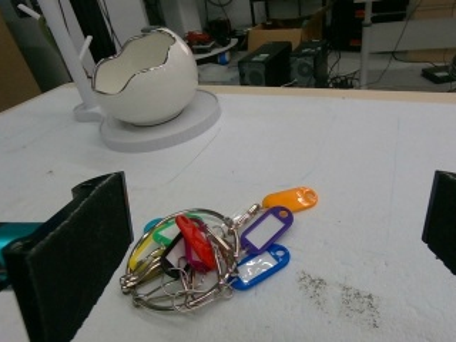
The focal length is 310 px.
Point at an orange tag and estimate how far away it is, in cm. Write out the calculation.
Pixel: (297, 198)
Edge pixels: (264, 207), (315, 194)
Span in pixels = √((315 − 264)² + (207 − 194)²) = 53 px
True span ≈ 4.6 cm
Distance from the camera = focal length × true span / span in pixels = 310 × 4.6 / 53 = 26.9 cm
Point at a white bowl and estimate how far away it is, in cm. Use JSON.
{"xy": [144, 79], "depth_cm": 34.0}
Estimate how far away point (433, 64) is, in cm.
211.6
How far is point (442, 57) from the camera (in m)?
2.086
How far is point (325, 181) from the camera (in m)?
0.279
